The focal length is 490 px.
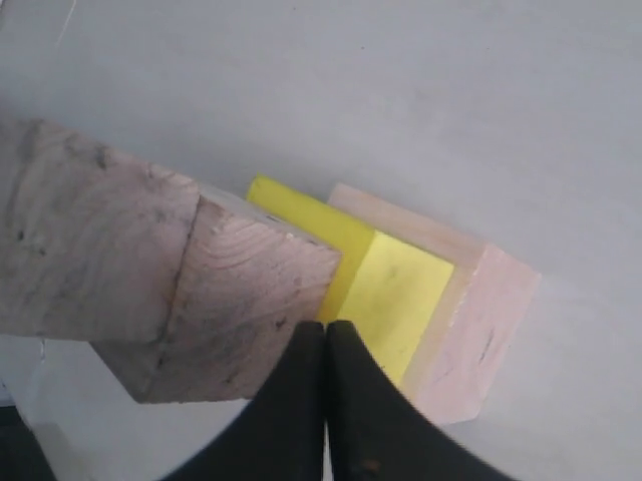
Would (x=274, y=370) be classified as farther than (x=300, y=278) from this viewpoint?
No

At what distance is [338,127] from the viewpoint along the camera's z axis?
1.144 feet

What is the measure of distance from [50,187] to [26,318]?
0.086ft

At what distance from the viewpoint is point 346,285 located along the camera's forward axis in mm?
146

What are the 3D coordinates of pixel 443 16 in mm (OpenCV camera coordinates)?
(79, -130, 316)

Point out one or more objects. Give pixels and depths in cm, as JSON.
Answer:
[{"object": "grainy cube", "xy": [252, 302], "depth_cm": 12.9}]

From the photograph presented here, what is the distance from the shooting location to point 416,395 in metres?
0.188

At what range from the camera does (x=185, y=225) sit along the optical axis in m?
0.117

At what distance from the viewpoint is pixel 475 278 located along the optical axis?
0.186 m

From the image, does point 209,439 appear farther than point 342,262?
Yes

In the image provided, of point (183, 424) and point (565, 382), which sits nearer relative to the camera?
point (565, 382)

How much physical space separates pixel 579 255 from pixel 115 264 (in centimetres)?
21.2

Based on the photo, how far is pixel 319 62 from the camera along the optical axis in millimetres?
375

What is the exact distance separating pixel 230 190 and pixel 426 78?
180mm

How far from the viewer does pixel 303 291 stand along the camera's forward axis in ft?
0.463

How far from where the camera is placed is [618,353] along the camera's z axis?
219mm

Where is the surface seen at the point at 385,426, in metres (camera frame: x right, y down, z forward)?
(0.010, 0.031, 0.074)

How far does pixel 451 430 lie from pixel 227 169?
262 millimetres
